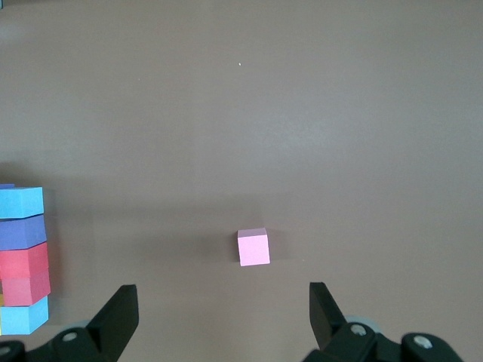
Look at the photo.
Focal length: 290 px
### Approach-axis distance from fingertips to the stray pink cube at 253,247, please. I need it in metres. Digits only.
0.417

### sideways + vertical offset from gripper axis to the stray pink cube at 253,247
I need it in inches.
right: 1.4; down: 4.8

